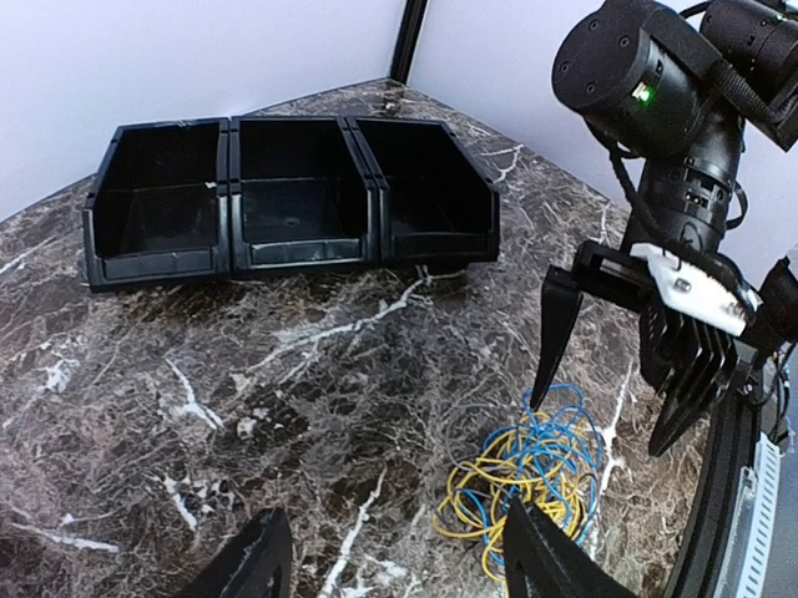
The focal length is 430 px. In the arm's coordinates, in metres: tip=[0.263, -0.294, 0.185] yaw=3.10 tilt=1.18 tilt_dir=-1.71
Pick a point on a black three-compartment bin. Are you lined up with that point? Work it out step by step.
Black three-compartment bin: pixel (281, 173)
Where the gripper would land if lowered straight down: (336, 584)
Offset right in the image ≈ -0.091 m
Offset up in the image ≈ 0.385 m
Image right, in the arm's axes = (cos(yaw), sin(yaw)) = (cos(3.10), sin(3.10)) = (-0.999, 0.042)
Image up, in the arm's axes = (-sin(yaw), cos(yaw)) = (-0.042, -0.999)
Move = offset right × image right + offset up × image up = -0.091 × (-0.999, 0.042) + 0.385 × (-0.042, -0.999) = (0.075, -0.388) m
New position = tip + move = (0.263, -0.294) + (0.075, -0.388) = (0.338, -0.682) m
Distance to move = √(0.075² + (-0.388)²) = 0.395 m
Lined up (within 0.02 m)? 0.395 ≥ 0.02, so no
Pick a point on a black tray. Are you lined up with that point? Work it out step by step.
Black tray: pixel (439, 202)
Where the gripper would land if lowered straight down: (336, 584)
Offset right in the image ≈ 0.090 m
Offset up in the image ≈ 0.385 m
Image right, in the arm's axes = (cos(yaw), sin(yaw)) = (cos(3.10), sin(3.10)) = (-0.999, 0.042)
Image up, in the arm's axes = (-sin(yaw), cos(yaw)) = (-0.042, -0.999)
Move = offset right × image right + offset up × image up = 0.090 × (-0.999, 0.042) + 0.385 × (-0.042, -0.999) = (-0.106, -0.381) m
New position = tip + move = (0.263, -0.294) + (-0.106, -0.381) = (0.157, -0.675) m
Distance to move = √((-0.106)² + (-0.381)²) = 0.395 m
Lined up (within 0.02 m)? 0.395 ≥ 0.02, so no
